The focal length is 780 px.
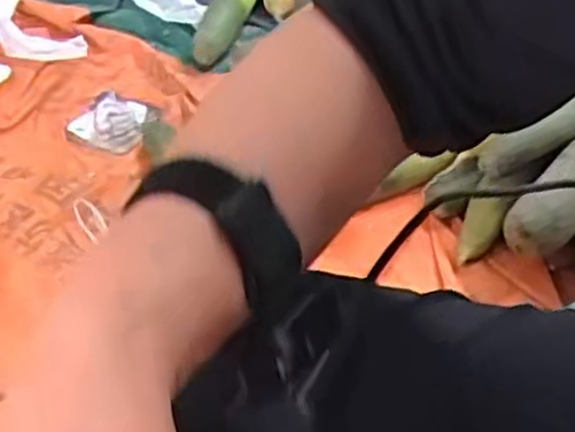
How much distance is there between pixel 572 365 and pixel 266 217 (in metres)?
0.208

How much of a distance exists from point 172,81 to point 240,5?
0.172 meters

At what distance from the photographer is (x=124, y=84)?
1.200 metres

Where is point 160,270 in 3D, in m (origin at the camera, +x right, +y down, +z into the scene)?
(-0.036, 0.015, 0.218)

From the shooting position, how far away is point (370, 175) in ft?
1.019

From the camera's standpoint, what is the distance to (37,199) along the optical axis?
1017 mm

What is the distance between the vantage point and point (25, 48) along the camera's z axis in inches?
48.96

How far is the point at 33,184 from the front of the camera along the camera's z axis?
3.417 ft

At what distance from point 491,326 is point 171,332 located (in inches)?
8.59

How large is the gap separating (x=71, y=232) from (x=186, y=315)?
80.2 cm

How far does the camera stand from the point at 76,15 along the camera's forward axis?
4.378 feet

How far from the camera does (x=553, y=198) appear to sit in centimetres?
82.8

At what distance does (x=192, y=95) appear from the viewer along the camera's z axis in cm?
116.9

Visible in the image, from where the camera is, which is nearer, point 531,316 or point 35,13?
point 531,316

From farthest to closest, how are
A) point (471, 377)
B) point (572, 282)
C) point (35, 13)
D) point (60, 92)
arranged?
point (35, 13), point (60, 92), point (572, 282), point (471, 377)

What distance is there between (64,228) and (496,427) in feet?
2.402

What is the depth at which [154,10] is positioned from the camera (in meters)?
1.321

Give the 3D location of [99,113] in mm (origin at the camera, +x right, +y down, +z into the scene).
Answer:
(-279, -151, 1157)

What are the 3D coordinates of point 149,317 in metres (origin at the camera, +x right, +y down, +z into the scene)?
(-0.038, 0.028, 0.210)

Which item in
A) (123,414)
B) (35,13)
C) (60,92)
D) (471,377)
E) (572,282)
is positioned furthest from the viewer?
(35,13)

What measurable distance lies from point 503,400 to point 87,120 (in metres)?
0.902

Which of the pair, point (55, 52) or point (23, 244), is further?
point (55, 52)
